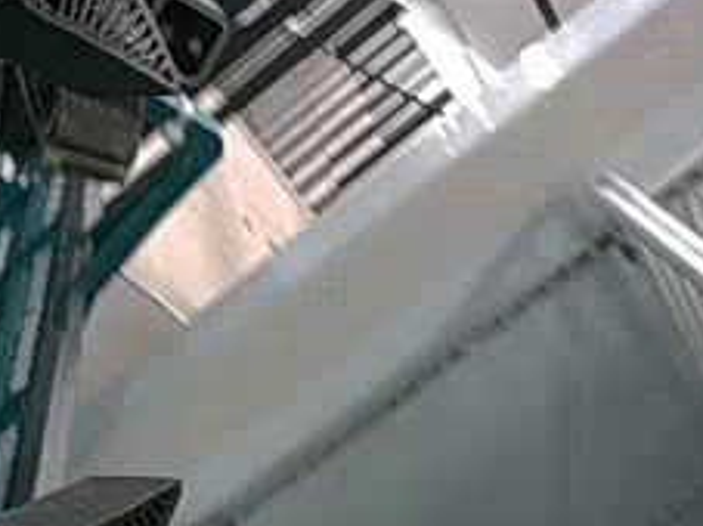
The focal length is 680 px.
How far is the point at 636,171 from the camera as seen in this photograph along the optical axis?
0.322 meters

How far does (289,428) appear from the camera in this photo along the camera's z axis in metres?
0.349

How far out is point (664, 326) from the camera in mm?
378

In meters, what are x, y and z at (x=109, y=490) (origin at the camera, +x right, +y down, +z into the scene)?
(-0.054, 0.052, 0.157)

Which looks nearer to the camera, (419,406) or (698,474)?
(419,406)

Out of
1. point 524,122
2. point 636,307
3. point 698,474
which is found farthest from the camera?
point 698,474

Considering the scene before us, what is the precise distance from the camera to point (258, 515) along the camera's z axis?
1.225ft

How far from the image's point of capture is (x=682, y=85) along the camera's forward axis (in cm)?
30.4

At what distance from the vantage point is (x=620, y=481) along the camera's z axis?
45.3 centimetres

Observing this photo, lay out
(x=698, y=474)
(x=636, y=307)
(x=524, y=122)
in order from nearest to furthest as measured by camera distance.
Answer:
(x=524, y=122) < (x=636, y=307) < (x=698, y=474)

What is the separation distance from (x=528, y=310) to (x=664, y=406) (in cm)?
15.1

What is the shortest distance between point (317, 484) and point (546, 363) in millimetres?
145

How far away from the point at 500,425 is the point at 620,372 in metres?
0.082

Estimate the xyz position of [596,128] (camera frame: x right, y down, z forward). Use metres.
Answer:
(0.115, -0.063, 0.306)

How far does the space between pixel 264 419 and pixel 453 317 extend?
108mm

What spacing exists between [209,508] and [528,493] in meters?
0.205

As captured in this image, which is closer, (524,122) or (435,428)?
(524,122)

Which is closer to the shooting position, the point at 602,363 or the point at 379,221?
the point at 379,221

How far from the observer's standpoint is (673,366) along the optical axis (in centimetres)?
40.6

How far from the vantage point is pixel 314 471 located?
1.211ft

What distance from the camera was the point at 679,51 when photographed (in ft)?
0.971

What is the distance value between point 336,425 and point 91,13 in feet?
0.824

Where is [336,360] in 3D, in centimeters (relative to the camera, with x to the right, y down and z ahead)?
(-0.7, 4.9, 33.6)
